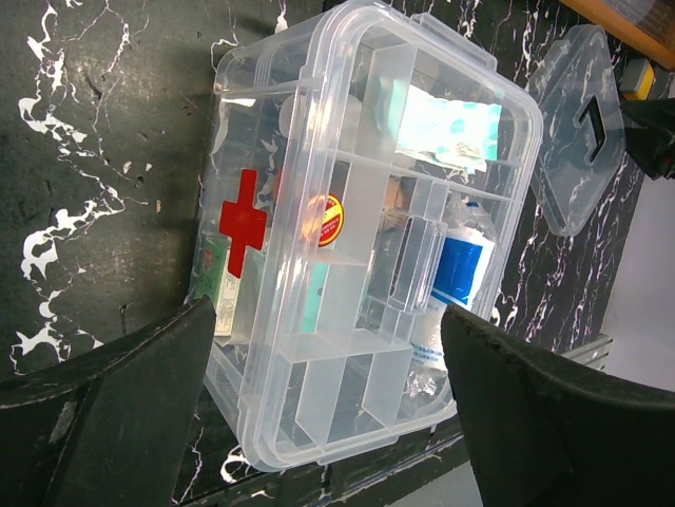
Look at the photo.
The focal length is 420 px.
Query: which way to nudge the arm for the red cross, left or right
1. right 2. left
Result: 2.
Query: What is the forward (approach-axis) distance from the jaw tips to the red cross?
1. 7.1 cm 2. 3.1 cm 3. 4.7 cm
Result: 1.
